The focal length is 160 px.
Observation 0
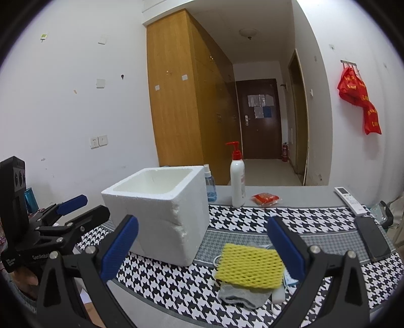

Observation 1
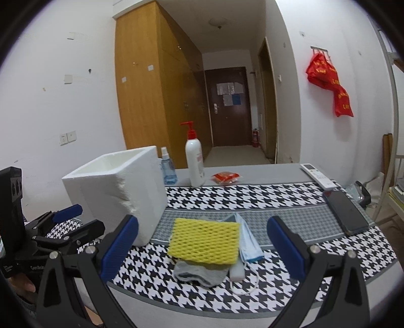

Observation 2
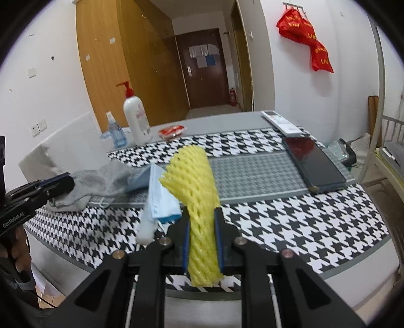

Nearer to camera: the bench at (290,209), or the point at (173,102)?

The bench at (290,209)

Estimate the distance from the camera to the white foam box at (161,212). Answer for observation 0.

23 cm

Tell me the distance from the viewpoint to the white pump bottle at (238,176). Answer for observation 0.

43 cm

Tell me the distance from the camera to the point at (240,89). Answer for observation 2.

267 cm

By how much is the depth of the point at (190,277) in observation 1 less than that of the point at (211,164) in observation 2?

10 cm

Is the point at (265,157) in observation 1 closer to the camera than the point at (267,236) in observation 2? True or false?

False

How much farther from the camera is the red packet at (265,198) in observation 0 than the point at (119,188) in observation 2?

25 cm

